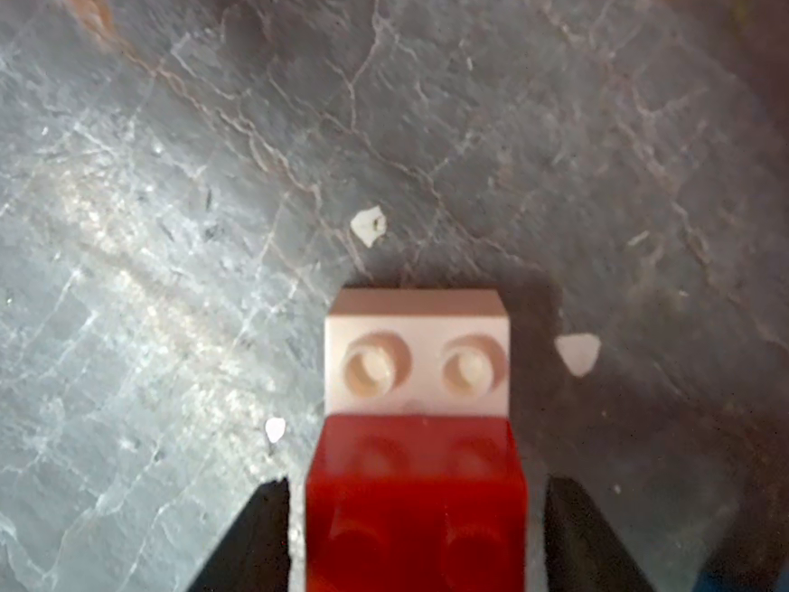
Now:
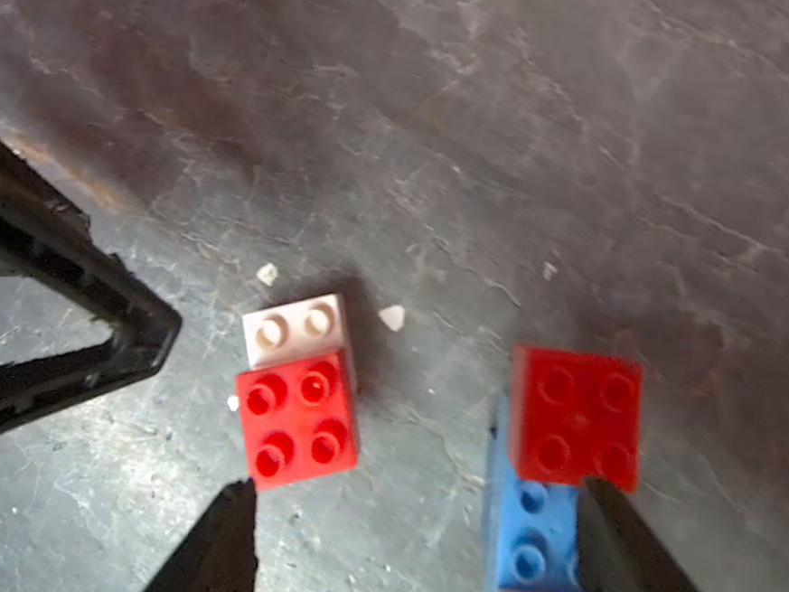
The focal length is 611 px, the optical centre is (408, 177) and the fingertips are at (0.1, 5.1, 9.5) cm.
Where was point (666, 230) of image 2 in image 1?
out of view
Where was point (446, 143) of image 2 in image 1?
[751, 57]
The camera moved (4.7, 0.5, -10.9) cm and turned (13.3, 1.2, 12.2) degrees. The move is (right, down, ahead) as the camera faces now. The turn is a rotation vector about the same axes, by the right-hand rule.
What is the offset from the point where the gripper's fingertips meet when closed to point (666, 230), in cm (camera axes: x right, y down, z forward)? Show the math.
Same point in image 1: out of view, so can't triangulate
Depth ≈ 22.7 cm
Right of the camera ≈ 9.6 cm
Down from the camera ≈ 1.8 cm
From the fingertips = (right, down, depth) - fingertips = (9.6, 1.8, 22.7) - (0.1, 5.1, 9.5) = (9.5, -3.3, 13.2) cm
Between the fingers? no
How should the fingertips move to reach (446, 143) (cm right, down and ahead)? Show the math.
Same point in image 1: (751, 57)
Lens distortion: small
Without the rotation = (751, 57) rotated by (-13.3, -1.2, -12.2) degrees = (707, 135)
Disparity in x = 707 - 446 = 261 px
Pixels from centre = 707 - 408 = 299 px
Depth = (focal length · move right - pixels from centre · move ahead) / disparity = (611 · 4.7 - 299 · (-10.9)) / 261 = (2871.7 - (-3259.1)) / 261 = 6130.8 / 261 = 23.5 cm
Right of the camera = (x - centre x) · depth / focal length = (446 - 408) · 23.5 / 611 = 1.5 cm
Down from the camera = (y - centre y) · depth / focal length = (143 - 177) · 23.5 / 611 = -1.3 cm
From the fingertips = (right, down, depth) - fingertips = (1.5, -1.3, 23.5) - (0.1, 5.1, 9.5) = (1.4, -6.4, 14.0) cm
Between the fingers? no
